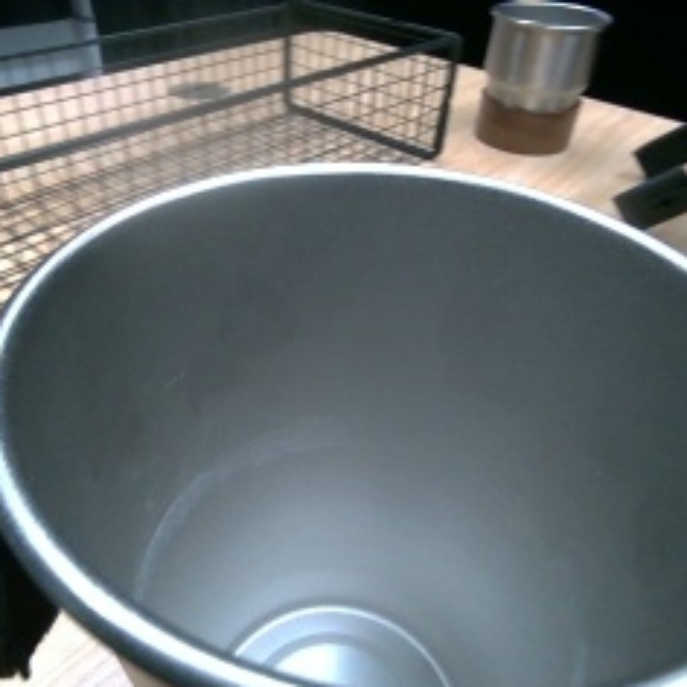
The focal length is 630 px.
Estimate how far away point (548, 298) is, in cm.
9.0
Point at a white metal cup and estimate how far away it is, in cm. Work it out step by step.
Location: (548, 33)
Opposite edges: (487, 47), (591, 63)
Apparent span = √((591 − 487)² + (63 − 47)²) = 105 px
Physical span ≈ 6.8 cm
Depth = focal length × physical span / apparent span = 630 × 6.8 / 105 = 40.8 cm
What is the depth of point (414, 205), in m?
0.093
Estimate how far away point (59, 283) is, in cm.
7.1
